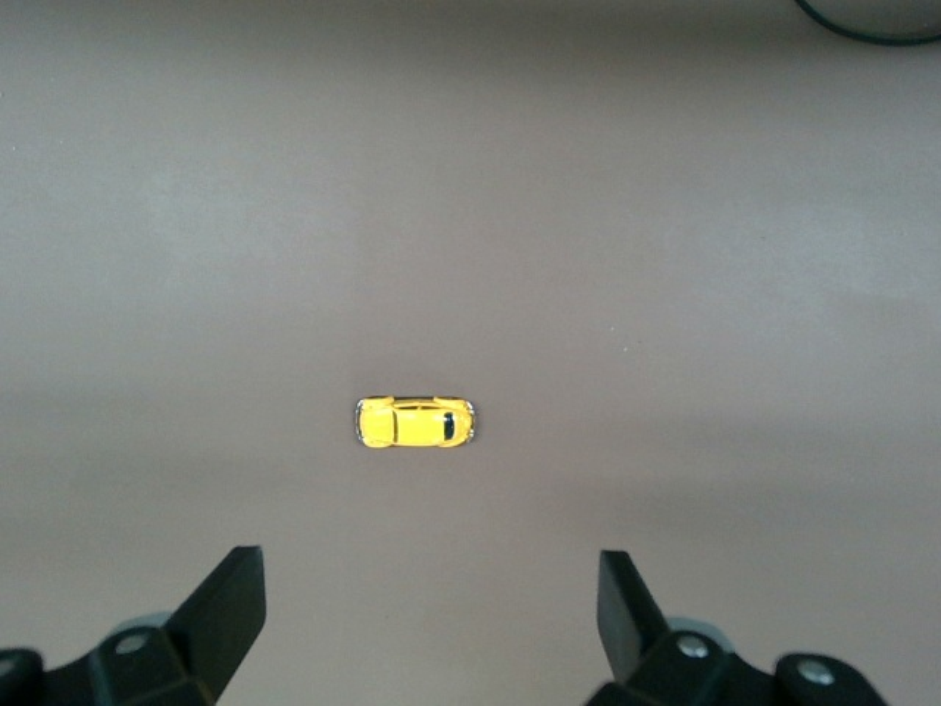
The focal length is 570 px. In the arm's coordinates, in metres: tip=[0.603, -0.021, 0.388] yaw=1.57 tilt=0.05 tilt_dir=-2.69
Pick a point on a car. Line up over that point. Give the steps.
Car: pixel (416, 424)
Going straight down, the gripper lands at: (467, 387)
Gap right in the picture ≈ -0.045 m
Gap up in the picture ≈ -0.029 m
Picture right, in the arm's axes = (cos(yaw), sin(yaw)) = (cos(1.57), sin(1.57)) = (0.001, 1.000)
Picture up, in the arm's axes = (-sin(yaw), cos(yaw)) = (-1.000, 0.001)
Move = gap right · picture right + gap up · picture up = -0.045 · (0.001, 1.000) + (-0.029) · (-1.000, 0.001) = (0.029, -0.045) m
New position = tip + move = (0.603, -0.021) + (0.029, -0.045) = (0.632, -0.066) m
Distance to move = √(0.029² + (-0.045)²) = 0.054 m
Already lined up (within 0.02 m)? 0.054 ≥ 0.02, so no
